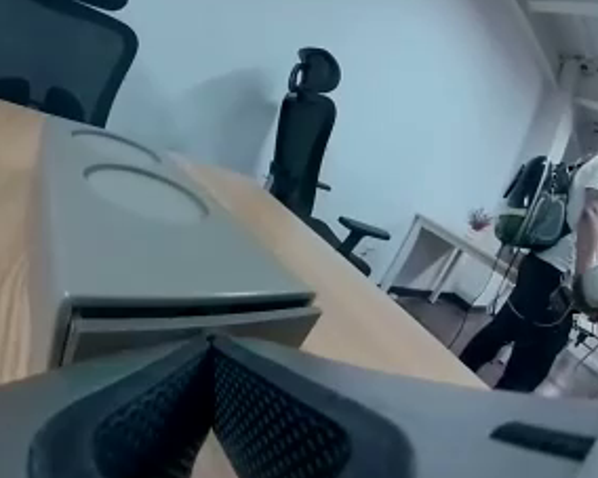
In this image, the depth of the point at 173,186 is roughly 21.4 cm.
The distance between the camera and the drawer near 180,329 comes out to 10.5 cm.
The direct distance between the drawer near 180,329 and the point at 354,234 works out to 120.6 cm.
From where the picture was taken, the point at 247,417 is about 8.7 cm away.
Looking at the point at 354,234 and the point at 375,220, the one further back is the point at 375,220.
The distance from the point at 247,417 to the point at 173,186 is 17.3 cm.
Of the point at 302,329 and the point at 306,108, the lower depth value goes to the point at 302,329.
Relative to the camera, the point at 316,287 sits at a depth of 35.2 cm.
